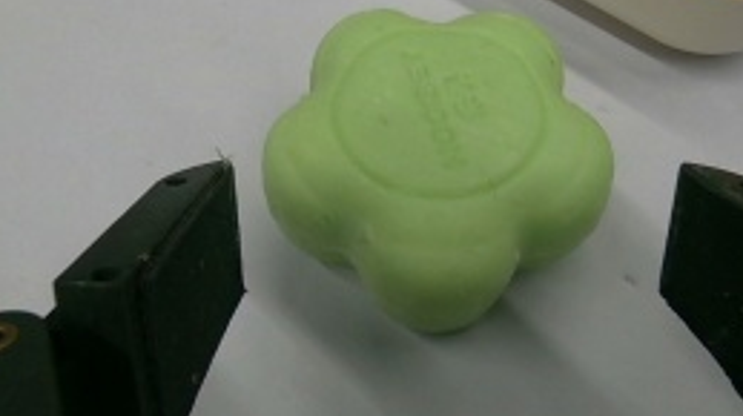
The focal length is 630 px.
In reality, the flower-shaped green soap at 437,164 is 0.061 m wide.
